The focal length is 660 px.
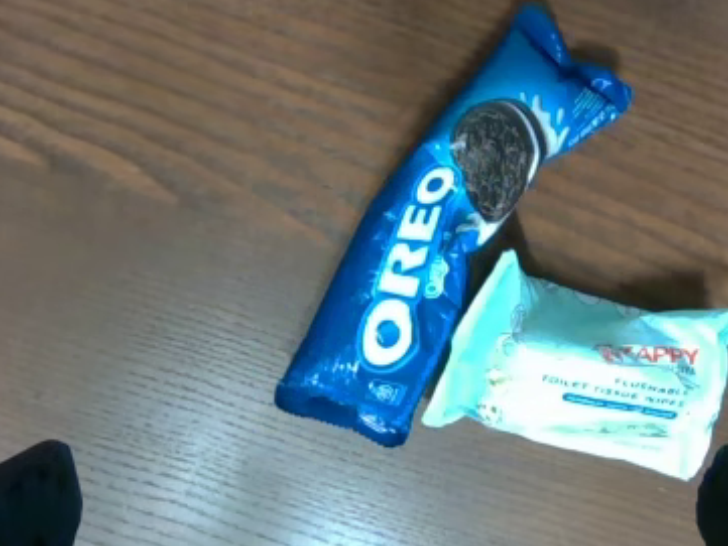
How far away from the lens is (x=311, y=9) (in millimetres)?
284

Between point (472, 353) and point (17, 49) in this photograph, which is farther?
point (17, 49)

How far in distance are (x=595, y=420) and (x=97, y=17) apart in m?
0.274

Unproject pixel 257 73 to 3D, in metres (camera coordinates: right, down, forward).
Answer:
(-0.047, -0.088, 0.287)

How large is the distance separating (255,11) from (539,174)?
145 millimetres

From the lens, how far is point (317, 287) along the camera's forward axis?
0.970 ft

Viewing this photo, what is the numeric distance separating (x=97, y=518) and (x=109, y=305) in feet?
0.327

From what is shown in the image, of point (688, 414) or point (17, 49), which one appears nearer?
point (688, 414)

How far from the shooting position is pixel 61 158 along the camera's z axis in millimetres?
292

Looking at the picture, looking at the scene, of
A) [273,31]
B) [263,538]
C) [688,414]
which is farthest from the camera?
[263,538]

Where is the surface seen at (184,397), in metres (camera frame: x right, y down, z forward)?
(-0.081, 0.056, 0.302)

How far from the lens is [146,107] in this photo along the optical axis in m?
0.289

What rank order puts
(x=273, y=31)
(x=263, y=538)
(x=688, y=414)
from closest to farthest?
(x=688, y=414) → (x=273, y=31) → (x=263, y=538)

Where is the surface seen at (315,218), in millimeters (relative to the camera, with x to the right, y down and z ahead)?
(-21, -24, 293)

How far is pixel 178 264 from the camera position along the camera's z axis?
0.296 m

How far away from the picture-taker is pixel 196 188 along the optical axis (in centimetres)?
29.2

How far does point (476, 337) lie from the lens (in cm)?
26.7

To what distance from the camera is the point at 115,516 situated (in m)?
0.308

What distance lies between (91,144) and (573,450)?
25.8 centimetres

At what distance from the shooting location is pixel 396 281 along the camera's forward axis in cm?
26.7

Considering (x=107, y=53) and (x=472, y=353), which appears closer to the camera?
(x=472, y=353)

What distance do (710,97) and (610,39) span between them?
0.053 metres

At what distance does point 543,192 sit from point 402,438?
126 mm
